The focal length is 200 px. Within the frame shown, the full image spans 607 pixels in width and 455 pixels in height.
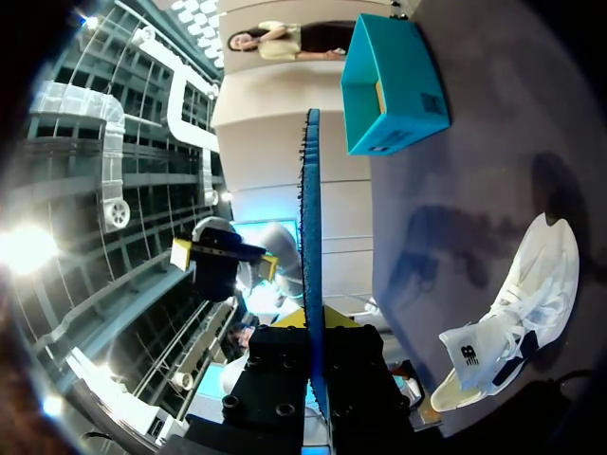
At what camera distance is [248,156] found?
64.68 inches

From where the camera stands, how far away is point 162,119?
10.113ft

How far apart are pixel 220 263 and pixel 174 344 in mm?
5809

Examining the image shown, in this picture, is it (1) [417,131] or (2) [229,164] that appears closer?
(1) [417,131]

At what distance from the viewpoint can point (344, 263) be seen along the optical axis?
7.214ft

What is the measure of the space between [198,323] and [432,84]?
704.9 cm

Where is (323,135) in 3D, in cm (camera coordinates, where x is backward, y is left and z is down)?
(-156.8, -6.2, -84.6)

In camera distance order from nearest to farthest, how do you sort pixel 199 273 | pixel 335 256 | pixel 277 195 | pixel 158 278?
pixel 199 273
pixel 277 195
pixel 335 256
pixel 158 278

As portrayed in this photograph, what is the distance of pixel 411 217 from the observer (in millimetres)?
519

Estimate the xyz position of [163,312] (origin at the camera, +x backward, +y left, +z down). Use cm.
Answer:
(-372.6, 393.8, 202.8)

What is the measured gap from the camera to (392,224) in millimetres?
667

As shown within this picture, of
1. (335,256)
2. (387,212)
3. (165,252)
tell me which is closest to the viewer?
(387,212)

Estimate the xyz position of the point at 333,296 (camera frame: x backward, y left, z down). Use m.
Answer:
(-2.187, -0.190, 0.711)

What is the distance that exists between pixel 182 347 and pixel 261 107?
6.104 m

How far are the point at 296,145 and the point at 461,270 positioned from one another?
1.616m

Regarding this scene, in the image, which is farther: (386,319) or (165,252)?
(165,252)

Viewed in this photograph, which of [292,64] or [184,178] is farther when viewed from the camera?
[184,178]

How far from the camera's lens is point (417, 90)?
260 mm

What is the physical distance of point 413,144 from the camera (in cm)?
43.6

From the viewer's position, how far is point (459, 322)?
293 millimetres

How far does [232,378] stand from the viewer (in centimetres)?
39.0

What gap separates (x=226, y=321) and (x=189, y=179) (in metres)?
4.844

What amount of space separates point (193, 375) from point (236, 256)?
21.375 feet
